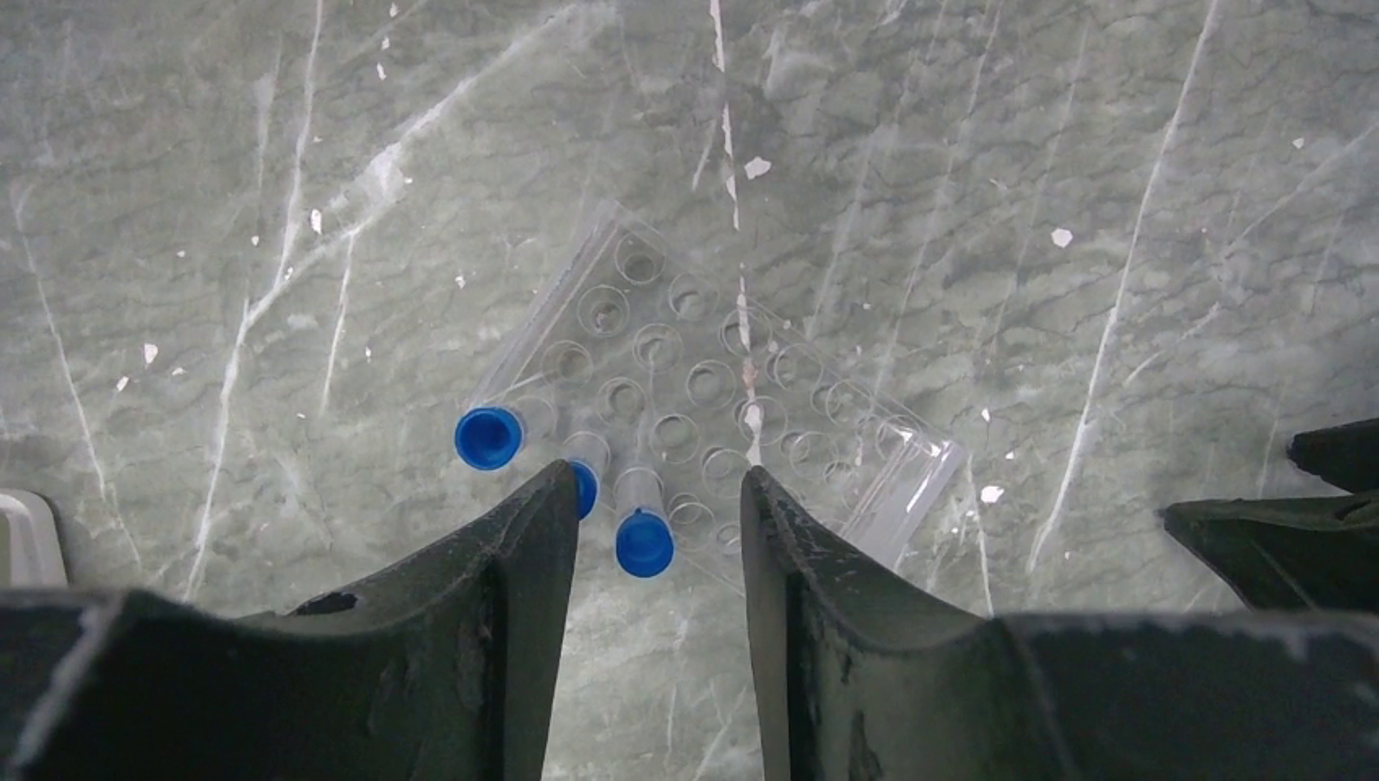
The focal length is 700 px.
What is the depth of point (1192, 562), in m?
0.260
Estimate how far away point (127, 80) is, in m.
0.216
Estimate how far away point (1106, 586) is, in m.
0.257
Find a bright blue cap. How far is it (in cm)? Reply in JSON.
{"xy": [644, 536], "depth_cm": 15.9}
